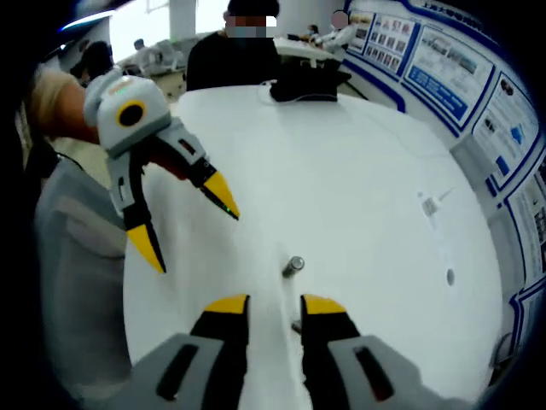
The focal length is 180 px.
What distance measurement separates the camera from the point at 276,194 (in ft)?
0.913

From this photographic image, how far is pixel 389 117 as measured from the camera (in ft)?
1.745

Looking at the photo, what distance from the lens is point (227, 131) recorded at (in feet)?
1.148

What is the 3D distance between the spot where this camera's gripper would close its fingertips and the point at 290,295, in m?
0.091

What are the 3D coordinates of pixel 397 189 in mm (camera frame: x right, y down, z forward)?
(265, -47, 324)

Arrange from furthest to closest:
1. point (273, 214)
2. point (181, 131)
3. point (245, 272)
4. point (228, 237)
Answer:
point (273, 214) → point (228, 237) → point (245, 272) → point (181, 131)

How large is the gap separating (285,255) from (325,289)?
0.232ft

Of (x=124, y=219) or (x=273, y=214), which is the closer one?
(x=124, y=219)

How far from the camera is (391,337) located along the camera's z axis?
0.575 feet

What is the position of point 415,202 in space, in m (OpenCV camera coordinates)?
(0.314, -0.018, 0.314)

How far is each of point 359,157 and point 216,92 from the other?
1.541ft

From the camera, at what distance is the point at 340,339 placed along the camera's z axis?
6.2cm

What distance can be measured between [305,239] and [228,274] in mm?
114

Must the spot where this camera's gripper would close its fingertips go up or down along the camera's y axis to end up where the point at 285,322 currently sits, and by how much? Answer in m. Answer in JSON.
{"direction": "down", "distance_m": 0.072}

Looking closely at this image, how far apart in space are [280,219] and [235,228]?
0.213ft

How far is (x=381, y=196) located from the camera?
30.6 cm

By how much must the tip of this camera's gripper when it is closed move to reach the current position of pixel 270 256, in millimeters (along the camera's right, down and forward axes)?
(-12, -2, 102)

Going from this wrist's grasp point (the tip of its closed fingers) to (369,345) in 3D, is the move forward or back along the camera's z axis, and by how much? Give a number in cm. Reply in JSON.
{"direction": "back", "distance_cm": 7.6}

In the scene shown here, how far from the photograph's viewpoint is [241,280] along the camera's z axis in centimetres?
20.8

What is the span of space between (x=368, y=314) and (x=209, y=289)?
0.708 ft

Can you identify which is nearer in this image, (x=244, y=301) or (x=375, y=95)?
(x=244, y=301)

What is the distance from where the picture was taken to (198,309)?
0.181 metres

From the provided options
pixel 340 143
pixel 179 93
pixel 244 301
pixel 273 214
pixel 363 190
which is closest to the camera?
pixel 244 301

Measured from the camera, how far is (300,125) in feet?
1.279

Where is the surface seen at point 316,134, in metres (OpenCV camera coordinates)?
(0.091, -0.174, 0.377)

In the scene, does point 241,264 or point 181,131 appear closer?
point 181,131

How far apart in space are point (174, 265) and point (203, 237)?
2.26 inches
